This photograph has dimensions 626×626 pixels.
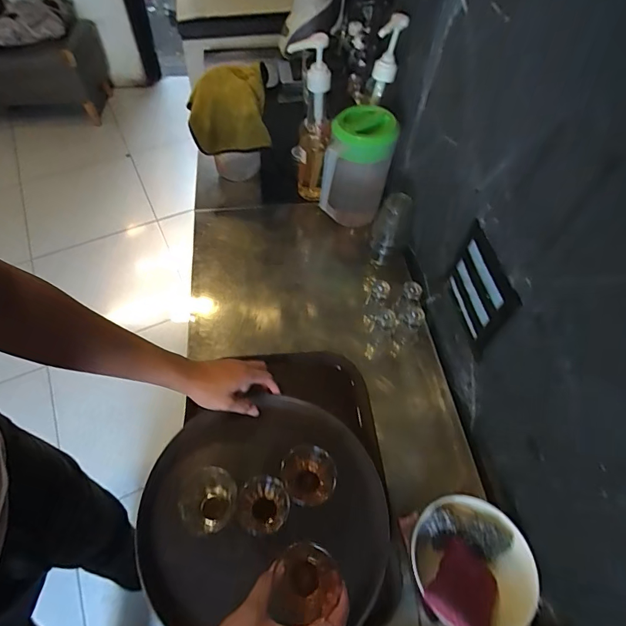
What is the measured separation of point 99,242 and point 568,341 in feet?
6.745

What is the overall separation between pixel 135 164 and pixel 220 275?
170.8 cm

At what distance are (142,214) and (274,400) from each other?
1625 mm

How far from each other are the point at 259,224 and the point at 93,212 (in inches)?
60.07

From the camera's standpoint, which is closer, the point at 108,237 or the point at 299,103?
the point at 299,103

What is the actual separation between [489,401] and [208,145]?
75.7 centimetres

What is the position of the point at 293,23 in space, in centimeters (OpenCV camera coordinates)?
(-7.5, -104.8, 143.8)

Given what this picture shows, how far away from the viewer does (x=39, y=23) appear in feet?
6.268

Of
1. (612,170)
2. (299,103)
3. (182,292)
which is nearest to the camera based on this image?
(612,170)

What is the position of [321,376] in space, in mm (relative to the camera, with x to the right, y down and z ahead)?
(13, 112, 727)

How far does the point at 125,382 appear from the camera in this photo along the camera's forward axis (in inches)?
55.14

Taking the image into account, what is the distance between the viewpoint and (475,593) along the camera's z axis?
0.530m

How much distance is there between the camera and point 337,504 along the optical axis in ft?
2.021

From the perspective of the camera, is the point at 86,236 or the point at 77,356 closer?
the point at 77,356

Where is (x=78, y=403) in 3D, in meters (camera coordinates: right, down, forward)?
(-0.823, 0.318, 1.357)

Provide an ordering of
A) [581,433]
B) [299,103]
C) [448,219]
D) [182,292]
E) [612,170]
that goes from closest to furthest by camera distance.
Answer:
[612,170], [581,433], [448,219], [299,103], [182,292]

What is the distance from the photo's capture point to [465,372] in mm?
667

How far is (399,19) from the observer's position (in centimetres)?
73.6

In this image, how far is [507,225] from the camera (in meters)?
0.542

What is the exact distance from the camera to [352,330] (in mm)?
787

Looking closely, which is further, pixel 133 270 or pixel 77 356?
pixel 133 270

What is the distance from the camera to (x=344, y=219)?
94.0 cm

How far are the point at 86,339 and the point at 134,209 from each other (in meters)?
1.746
